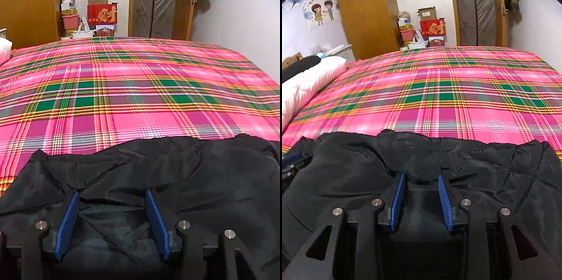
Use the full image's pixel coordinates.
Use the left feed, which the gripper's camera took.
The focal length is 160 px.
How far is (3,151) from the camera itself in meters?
0.176

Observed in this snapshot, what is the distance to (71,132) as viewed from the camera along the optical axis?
0.222m

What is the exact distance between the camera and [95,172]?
14.3 centimetres

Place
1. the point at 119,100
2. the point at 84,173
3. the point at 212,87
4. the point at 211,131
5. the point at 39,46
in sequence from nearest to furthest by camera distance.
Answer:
the point at 84,173
the point at 211,131
the point at 119,100
the point at 212,87
the point at 39,46

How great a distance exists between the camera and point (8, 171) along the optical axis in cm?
15.7

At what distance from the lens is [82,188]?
132 mm

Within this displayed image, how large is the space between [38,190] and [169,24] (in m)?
3.155

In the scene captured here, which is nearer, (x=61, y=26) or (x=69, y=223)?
(x=69, y=223)

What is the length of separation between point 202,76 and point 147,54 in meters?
0.216

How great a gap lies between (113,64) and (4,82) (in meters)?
0.355

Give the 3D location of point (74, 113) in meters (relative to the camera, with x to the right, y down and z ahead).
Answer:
(-0.108, -0.046, 0.253)

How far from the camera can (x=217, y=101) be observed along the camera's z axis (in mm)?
356

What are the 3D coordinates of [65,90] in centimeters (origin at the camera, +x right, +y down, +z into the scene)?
(-15.7, -11.0, 30.9)

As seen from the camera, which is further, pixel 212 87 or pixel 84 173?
pixel 212 87

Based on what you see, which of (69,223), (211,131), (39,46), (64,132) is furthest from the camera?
(39,46)

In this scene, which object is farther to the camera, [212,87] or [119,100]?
[212,87]

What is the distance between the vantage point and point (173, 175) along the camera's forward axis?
148 millimetres

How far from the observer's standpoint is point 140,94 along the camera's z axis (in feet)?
1.060

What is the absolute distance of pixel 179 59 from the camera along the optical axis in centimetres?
55.2

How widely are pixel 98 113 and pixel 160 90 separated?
0.518 ft

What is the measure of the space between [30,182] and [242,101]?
50.8cm

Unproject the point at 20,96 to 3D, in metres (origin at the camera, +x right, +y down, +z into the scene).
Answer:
(-0.268, -0.107, 0.286)

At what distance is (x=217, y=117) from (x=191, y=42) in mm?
788
